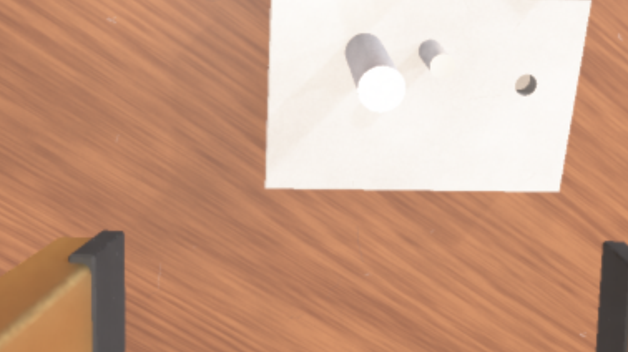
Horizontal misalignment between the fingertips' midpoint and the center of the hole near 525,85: 6.1 cm
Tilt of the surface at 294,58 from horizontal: 0 deg
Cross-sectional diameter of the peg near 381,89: 1.1 cm
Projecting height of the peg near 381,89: 3.6 cm
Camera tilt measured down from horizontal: 66 deg
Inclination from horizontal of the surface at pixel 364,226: 0 deg
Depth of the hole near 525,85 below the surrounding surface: 0.6 cm
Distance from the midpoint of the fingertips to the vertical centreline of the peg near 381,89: 3.6 cm
